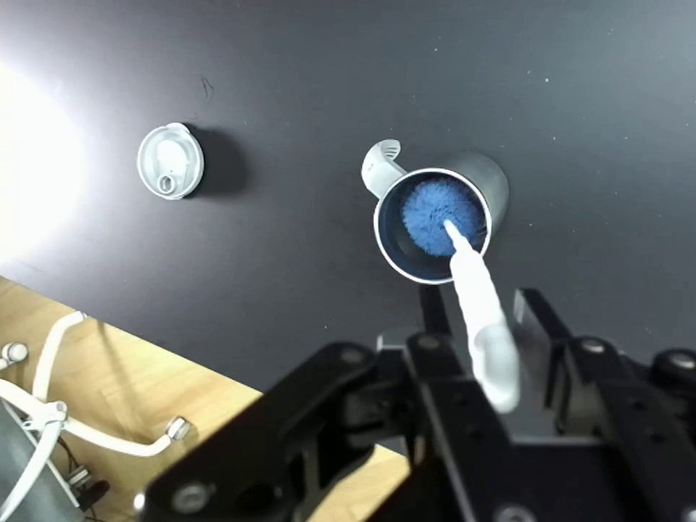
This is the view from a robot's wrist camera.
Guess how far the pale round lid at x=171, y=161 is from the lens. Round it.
68 cm
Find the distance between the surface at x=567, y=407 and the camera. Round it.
13 cm
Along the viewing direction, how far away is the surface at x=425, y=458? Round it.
10 cm
